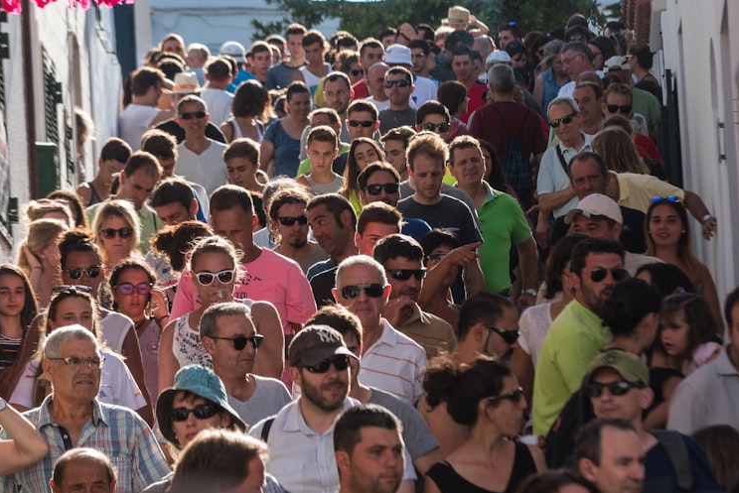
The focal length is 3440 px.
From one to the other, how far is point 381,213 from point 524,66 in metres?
23.9

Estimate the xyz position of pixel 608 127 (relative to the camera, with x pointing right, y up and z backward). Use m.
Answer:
(1.70, 0.85, -24.54)

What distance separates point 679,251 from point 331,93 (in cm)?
1436

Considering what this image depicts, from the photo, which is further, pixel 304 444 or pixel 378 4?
pixel 378 4

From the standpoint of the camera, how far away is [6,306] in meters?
18.1

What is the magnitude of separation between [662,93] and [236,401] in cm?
2706

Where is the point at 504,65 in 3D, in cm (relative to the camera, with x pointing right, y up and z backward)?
(116, 156, -2978)

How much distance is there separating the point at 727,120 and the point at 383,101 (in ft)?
34.3

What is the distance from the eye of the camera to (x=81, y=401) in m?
14.4

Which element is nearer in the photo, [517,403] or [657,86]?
[517,403]

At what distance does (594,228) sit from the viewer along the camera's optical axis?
799 inches

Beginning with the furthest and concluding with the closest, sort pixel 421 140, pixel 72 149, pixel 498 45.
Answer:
pixel 498 45, pixel 72 149, pixel 421 140

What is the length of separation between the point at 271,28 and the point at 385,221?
4967 cm

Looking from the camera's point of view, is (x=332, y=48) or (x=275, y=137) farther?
(x=332, y=48)

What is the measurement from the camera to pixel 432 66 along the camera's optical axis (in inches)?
1619

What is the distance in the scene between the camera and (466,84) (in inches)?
1432

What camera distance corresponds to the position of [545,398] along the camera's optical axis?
1598cm

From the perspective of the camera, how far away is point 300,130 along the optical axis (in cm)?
3305

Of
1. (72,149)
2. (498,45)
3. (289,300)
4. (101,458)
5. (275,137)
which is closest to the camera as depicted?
(101,458)

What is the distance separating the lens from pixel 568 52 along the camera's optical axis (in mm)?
37060

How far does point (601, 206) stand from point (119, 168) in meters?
9.01

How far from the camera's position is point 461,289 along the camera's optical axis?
72.0ft

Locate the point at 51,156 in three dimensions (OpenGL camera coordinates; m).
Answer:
(-3.41, 0.97, -36.91)
